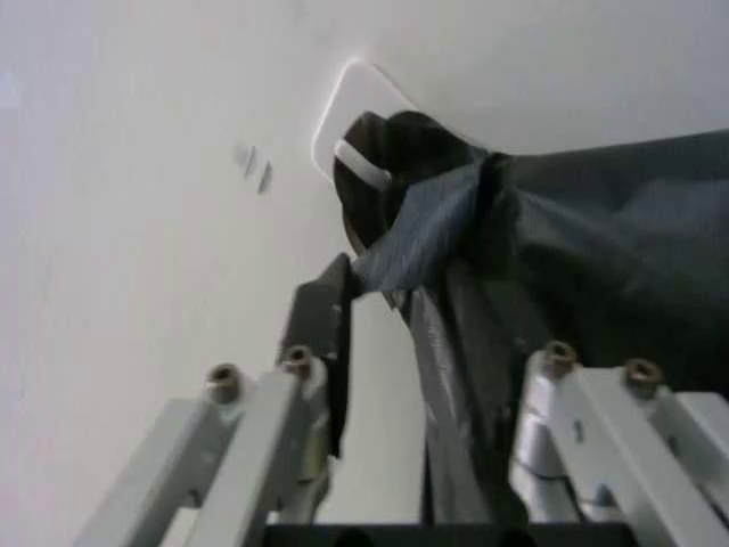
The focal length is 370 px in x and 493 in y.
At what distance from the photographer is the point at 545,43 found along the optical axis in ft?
0.514

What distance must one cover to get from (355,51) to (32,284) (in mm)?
349

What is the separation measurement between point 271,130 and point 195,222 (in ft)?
0.263

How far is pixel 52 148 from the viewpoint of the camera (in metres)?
0.289

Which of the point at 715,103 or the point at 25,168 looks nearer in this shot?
the point at 715,103

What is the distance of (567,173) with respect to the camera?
149 mm

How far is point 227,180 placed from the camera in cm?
23.4

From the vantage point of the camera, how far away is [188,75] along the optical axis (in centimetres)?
22.9

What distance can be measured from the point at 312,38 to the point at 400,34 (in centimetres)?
4.8

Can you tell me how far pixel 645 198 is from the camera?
141 millimetres

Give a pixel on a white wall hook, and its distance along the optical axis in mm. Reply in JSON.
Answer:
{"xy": [355, 100], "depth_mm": 192}

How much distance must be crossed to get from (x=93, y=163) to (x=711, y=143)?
36.4 cm

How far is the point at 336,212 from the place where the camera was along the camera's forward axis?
8.29 inches

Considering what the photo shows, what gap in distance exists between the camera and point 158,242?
0.879 ft

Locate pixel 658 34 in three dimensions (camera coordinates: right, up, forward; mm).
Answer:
(116, 71, 142)

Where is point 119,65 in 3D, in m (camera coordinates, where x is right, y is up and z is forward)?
(-0.165, 0.108, 0.247)

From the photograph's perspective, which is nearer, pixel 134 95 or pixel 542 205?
pixel 542 205
